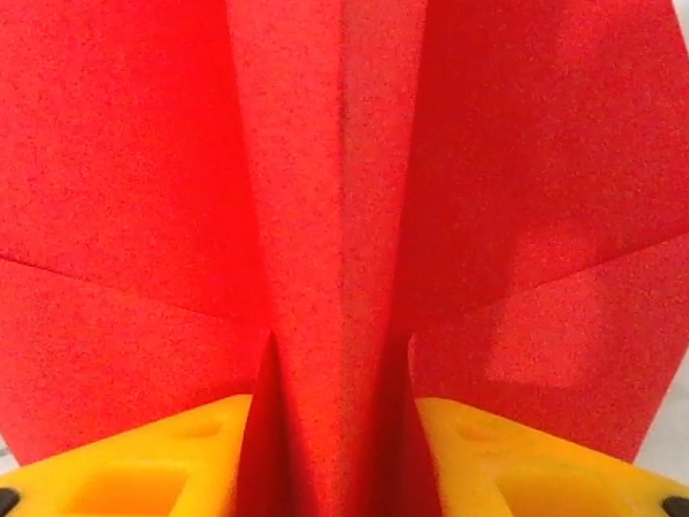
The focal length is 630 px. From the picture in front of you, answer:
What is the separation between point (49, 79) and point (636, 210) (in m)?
0.085

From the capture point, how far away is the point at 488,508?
0.205 ft

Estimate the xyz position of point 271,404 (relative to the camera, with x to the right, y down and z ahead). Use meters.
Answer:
(-0.010, 0.019, 0.085)

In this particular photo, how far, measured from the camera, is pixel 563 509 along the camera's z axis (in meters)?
0.071

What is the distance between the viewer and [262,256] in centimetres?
8.3

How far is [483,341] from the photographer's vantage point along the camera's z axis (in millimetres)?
91

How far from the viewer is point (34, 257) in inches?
3.45

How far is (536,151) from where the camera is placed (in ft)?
0.295

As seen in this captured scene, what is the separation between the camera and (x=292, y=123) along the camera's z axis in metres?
0.067

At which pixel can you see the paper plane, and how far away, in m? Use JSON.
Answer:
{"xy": [338, 91], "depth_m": 0.062}

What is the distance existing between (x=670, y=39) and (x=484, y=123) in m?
0.030

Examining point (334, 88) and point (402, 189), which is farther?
point (402, 189)

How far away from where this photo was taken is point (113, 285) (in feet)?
0.290

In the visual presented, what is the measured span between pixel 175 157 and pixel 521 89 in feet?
0.163

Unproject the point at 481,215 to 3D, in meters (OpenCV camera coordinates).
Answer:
(0.020, -0.006, 0.090)

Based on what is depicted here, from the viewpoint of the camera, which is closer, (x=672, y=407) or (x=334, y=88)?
(x=334, y=88)

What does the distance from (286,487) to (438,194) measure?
0.046m
